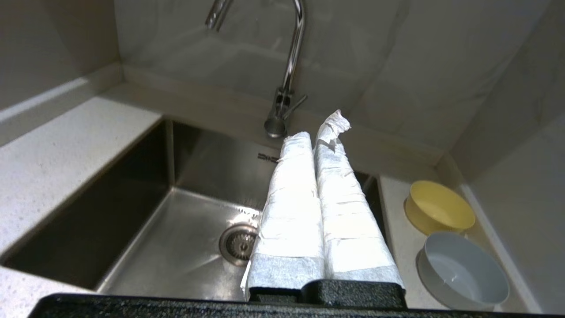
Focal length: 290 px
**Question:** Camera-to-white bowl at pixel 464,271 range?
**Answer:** About 44.4 cm

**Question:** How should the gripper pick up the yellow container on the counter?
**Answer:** Grip it gently by its rim and keep it level while lifting so it doesn't slip or knock its neighbour.

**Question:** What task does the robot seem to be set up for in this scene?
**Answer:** It seems to be set up for handling or washing dishes at a kitchen sink.

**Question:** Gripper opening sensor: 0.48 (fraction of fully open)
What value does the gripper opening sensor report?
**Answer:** 0.48 of fully open

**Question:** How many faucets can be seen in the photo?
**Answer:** There is one faucet.

